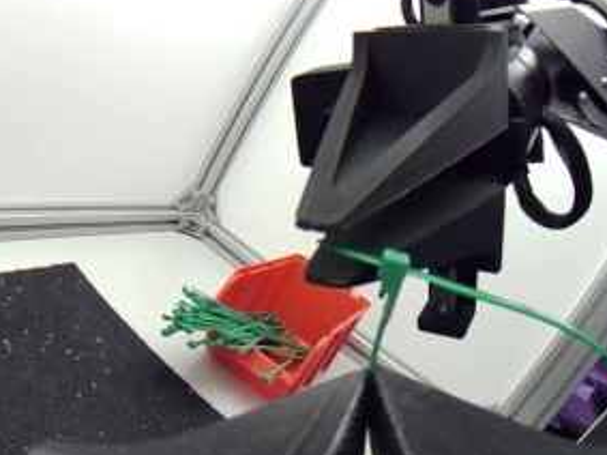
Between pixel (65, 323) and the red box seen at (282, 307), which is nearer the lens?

Pixel (65, 323) is in front.

